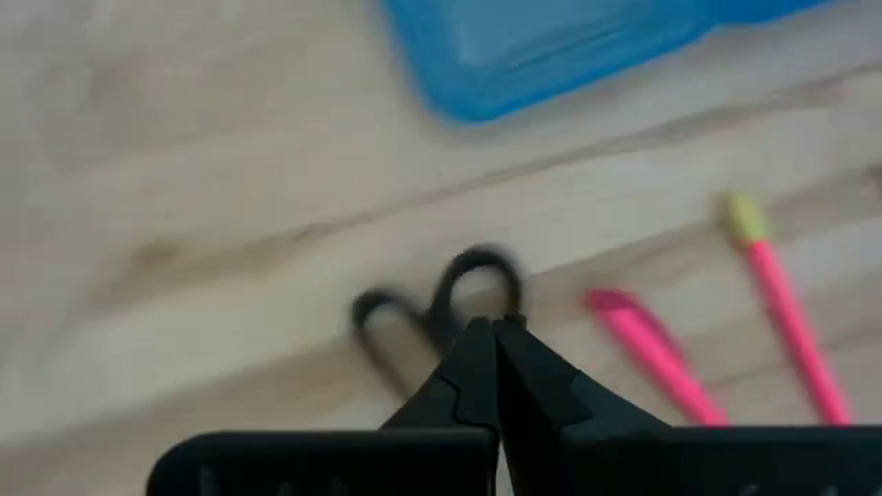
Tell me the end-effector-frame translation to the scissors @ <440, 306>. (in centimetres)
Left by 1.2 centimeters, down by 2.6 centimeters, forward by 6.4 centimeters
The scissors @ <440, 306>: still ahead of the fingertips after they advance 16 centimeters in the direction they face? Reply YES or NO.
NO
